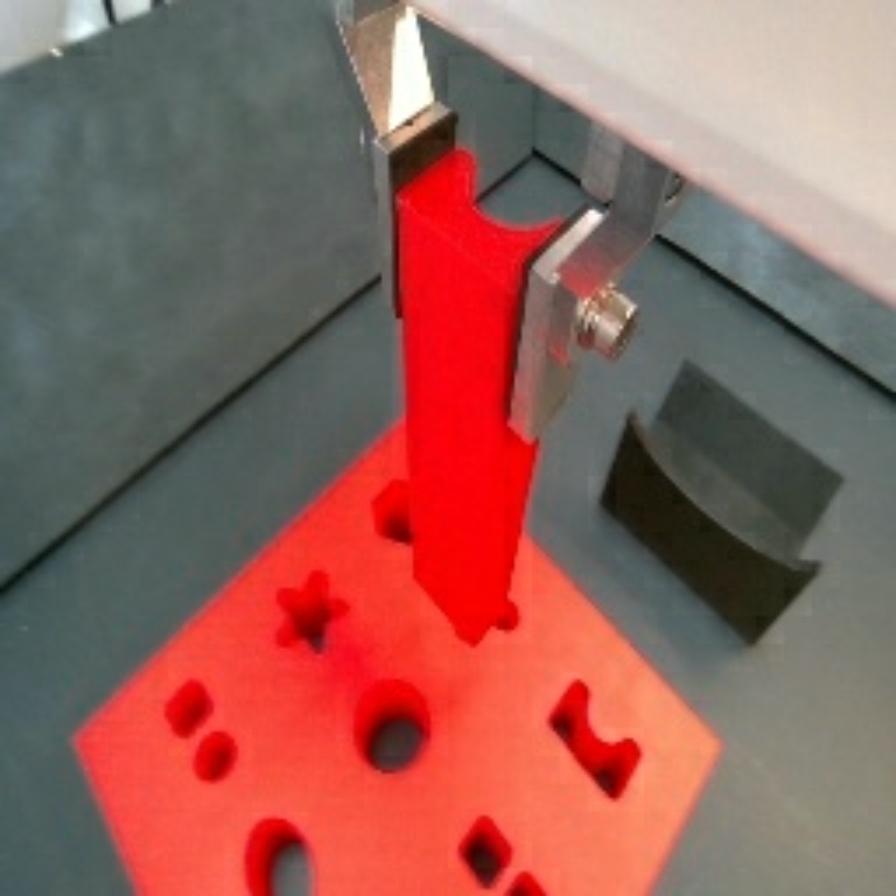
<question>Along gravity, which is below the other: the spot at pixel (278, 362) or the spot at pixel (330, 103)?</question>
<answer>the spot at pixel (278, 362)</answer>
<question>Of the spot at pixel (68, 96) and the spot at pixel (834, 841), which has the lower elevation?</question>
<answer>the spot at pixel (834, 841)</answer>
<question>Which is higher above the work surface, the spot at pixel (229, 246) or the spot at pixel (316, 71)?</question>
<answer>the spot at pixel (316, 71)</answer>
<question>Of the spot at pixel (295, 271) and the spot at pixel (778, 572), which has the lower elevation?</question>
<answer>the spot at pixel (295, 271)</answer>
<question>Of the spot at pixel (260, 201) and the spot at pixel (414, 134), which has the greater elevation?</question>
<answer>the spot at pixel (414, 134)</answer>
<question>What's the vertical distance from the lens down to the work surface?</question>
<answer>330 mm</answer>
